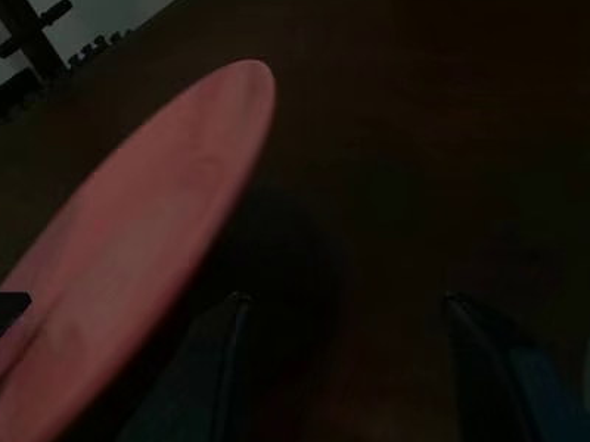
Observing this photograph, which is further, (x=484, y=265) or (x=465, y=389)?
(x=484, y=265)

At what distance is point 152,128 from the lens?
0.30 meters

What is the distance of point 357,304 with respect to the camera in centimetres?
22.2

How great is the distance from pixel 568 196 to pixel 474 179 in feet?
0.13

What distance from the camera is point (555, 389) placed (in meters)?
0.08

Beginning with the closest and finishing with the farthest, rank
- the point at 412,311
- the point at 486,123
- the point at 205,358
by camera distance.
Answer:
the point at 205,358
the point at 412,311
the point at 486,123

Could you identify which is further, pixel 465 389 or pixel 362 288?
pixel 362 288

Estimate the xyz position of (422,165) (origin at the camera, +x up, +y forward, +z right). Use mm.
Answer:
(25, 268, 57)

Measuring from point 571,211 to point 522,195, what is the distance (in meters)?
0.02

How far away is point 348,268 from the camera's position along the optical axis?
0.782 ft

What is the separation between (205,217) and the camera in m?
0.17

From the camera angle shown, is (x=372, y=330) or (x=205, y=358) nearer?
(x=205, y=358)

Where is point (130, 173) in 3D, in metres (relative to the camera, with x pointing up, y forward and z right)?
(0.024, 0.296, -0.081)

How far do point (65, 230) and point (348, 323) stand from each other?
170 mm

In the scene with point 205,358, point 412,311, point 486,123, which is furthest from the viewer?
point 486,123

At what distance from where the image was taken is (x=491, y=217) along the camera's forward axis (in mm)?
226

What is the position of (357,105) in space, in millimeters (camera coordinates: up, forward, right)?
(65, 335, 35)

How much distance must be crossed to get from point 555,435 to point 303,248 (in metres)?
0.19

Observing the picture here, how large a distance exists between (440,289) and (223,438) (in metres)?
0.15

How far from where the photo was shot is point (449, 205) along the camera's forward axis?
0.24 meters

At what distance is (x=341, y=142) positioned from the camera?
31.2 centimetres

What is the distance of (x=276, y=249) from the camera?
10.59 inches

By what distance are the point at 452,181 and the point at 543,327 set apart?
0.09 m
